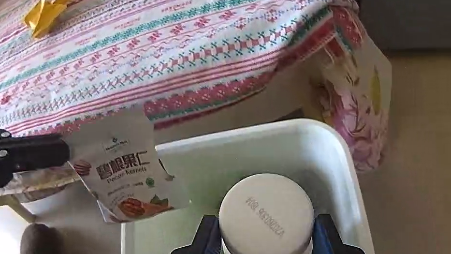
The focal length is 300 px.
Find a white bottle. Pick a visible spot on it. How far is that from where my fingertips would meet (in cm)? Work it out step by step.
Where the fingertips would meet: pixel (270, 229), depth: about 12.9 cm
White bottle: pixel (267, 213), depth: about 11.1 cm
Forward = object depth - fingertip depth = 11.1 - 12.9 = -1.8 cm
Right of the fingertips: about -0.1 cm
Down from the fingertips: about -1.1 cm
Distance = sqrt(forward^2 + right^2 + down^2) = sqrt((-1.8)^2 + (-0.1)^2 + (-1.1)^2) = 2.1 cm
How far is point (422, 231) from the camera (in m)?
0.453
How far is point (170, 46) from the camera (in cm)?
28.2
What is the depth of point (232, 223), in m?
0.112
